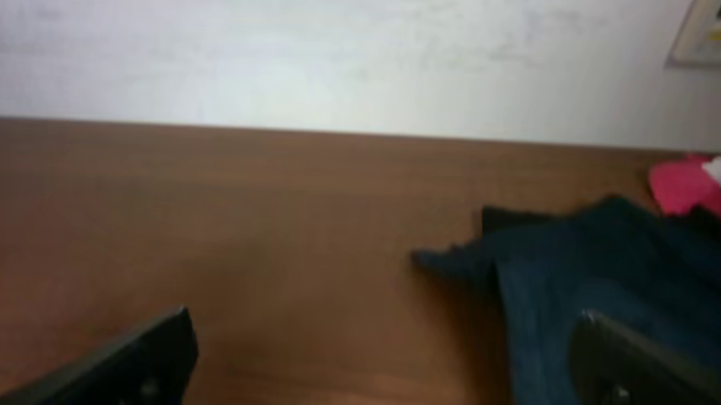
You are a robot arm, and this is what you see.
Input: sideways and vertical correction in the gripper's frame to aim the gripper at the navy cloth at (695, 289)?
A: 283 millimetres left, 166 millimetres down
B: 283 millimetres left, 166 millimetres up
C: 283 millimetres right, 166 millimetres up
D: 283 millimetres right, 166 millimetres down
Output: D
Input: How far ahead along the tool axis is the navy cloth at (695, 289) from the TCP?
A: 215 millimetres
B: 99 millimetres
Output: A
